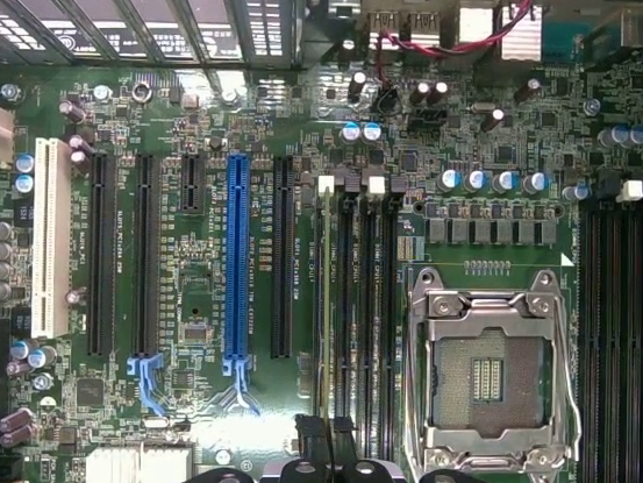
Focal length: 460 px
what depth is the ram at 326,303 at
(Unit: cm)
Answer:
20.7 cm
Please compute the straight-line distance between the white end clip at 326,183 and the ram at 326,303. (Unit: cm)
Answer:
5.4 cm
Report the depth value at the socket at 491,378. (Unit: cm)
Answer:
21.3 cm
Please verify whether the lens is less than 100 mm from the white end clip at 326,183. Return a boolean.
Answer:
false
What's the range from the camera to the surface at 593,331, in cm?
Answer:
21.9 cm
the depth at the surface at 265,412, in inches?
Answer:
8.2 in
